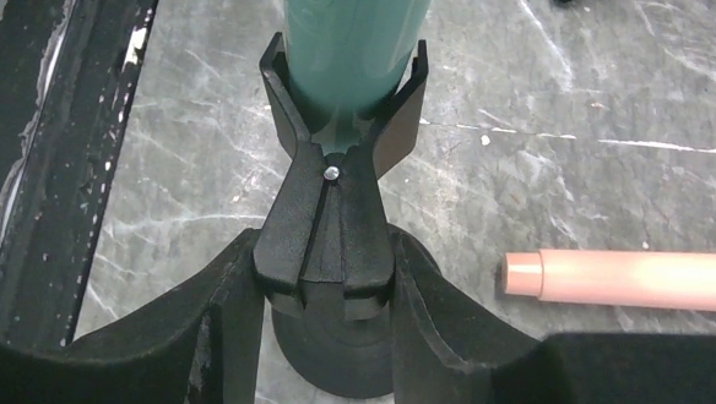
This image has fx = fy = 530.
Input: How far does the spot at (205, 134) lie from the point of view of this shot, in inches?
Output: about 14.8in
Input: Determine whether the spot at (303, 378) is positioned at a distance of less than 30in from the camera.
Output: yep
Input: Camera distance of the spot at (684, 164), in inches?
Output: about 14.0in
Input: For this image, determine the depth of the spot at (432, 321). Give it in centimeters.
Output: about 8.5cm
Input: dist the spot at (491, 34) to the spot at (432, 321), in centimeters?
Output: about 34.0cm
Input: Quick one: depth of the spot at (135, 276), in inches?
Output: about 13.9in
